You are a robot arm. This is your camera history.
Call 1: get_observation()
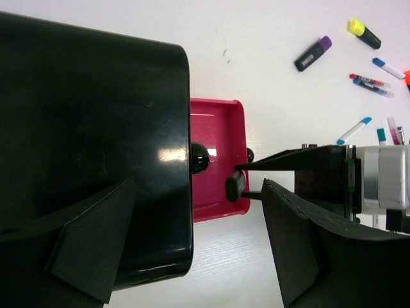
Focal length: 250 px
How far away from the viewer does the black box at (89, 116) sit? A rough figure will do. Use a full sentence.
As far as I can tell, the black box at (89, 116) is 163 millimetres from the camera.

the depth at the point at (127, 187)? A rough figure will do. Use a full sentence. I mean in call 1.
The distance from the camera to the point at (127, 187) is 141 millimetres.

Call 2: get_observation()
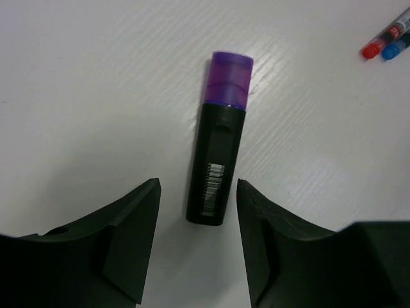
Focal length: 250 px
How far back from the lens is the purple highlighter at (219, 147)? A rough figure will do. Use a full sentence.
The image puts the purple highlighter at (219, 147) at a depth of 148 millimetres.

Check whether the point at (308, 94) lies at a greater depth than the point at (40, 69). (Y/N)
Y

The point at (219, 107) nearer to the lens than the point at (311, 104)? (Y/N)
Y

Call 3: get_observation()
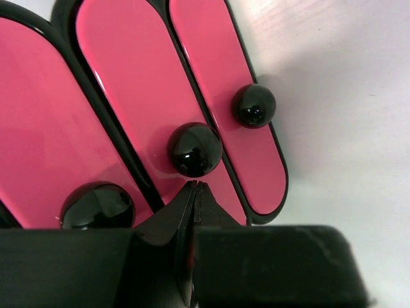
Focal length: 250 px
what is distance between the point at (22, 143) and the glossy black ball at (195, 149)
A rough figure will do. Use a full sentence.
distance from the point at (22, 143) to the glossy black ball at (195, 149) is roughly 75 millimetres

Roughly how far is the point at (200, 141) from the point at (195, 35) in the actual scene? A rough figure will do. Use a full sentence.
A straight line from the point at (200, 141) to the point at (195, 35) would be 73 millimetres long.

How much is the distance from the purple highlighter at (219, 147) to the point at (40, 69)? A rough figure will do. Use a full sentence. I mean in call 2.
The distance of the purple highlighter at (219, 147) from the point at (40, 69) is about 112 millimetres.

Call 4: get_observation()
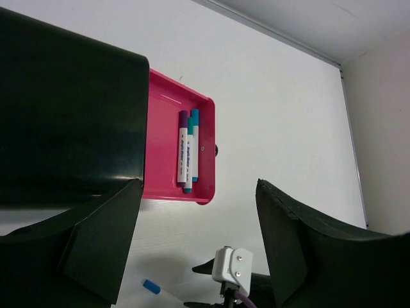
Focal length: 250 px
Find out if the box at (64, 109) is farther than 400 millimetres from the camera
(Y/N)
N

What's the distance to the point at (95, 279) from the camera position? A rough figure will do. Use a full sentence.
Measured from the camera, the point at (95, 279) is 92 millimetres away.

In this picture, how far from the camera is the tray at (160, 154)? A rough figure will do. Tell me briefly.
The tray at (160, 154) is at a depth of 365 millimetres.

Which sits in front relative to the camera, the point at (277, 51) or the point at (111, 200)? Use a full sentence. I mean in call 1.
Comparing how far the point at (277, 51) and the point at (111, 200) are from the camera, the nearer is the point at (111, 200).

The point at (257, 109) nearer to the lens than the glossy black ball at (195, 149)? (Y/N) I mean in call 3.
N

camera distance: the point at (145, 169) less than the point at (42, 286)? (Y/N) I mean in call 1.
N

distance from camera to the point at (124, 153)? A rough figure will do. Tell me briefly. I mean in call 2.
The point at (124, 153) sits 152 millimetres from the camera.

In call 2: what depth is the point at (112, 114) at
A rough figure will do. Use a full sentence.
The estimated depth of the point at (112, 114) from the camera is 150 millimetres.

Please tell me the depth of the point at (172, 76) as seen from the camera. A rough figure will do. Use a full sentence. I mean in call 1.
The point at (172, 76) appears at a camera distance of 190 millimetres.

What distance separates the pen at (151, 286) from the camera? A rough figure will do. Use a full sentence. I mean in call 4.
The distance from the camera to the pen at (151, 286) is 431 millimetres.

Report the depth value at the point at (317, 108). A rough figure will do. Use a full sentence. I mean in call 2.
Relative to the camera, the point at (317, 108) sits at a depth of 170 millimetres.

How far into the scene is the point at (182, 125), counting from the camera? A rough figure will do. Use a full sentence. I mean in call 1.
The range from the camera to the point at (182, 125) is 191 millimetres.

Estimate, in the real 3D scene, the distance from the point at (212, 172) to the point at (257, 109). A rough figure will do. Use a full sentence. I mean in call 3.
The direct distance between the point at (212, 172) and the point at (257, 109) works out to 50 millimetres.

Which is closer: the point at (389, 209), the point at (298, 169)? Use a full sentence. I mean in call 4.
The nearer to the camera, of the point at (389, 209) and the point at (298, 169), is the point at (298, 169).

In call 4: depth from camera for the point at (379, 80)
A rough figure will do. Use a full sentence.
The distance between the lens and the point at (379, 80) is 985 millimetres.

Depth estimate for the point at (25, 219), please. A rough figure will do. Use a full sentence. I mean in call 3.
Along the camera's viewing axis, the point at (25, 219) is 103 millimetres out.

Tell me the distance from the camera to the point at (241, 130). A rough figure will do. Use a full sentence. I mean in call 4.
In camera coordinates, the point at (241, 130) has a depth of 633 millimetres.

